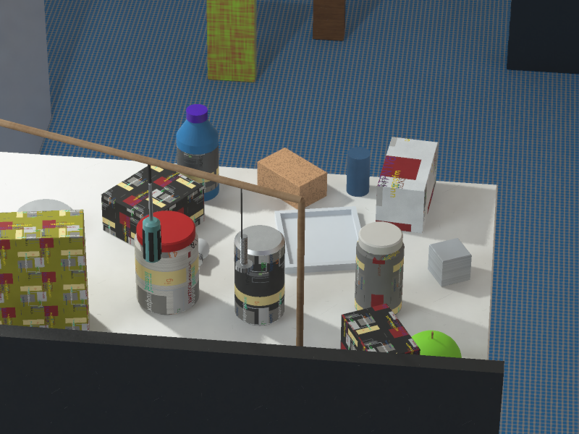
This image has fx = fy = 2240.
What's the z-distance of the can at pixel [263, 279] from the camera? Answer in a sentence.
The camera is separated from the can at pixel [263, 279] by 2.91 m.
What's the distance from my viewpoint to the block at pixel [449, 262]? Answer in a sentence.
From where the picture was taken, the block at pixel [449, 262] is about 3.01 m away.
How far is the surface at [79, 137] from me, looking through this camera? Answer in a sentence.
The surface at [79, 137] sits 4.65 m from the camera.
